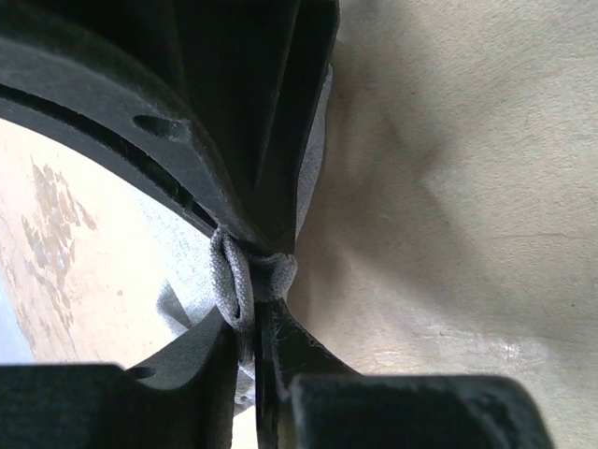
- which farther pixel (367, 121) vs pixel (61, 113): Pixel (367, 121)
- pixel (331, 190) camera range: 16.2 cm
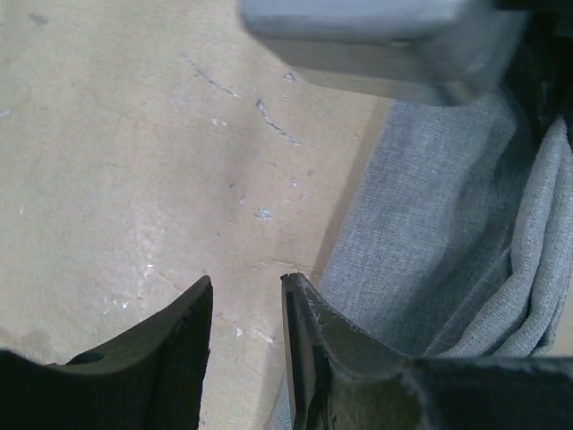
- pixel (543, 326) camera range: 14.7 cm
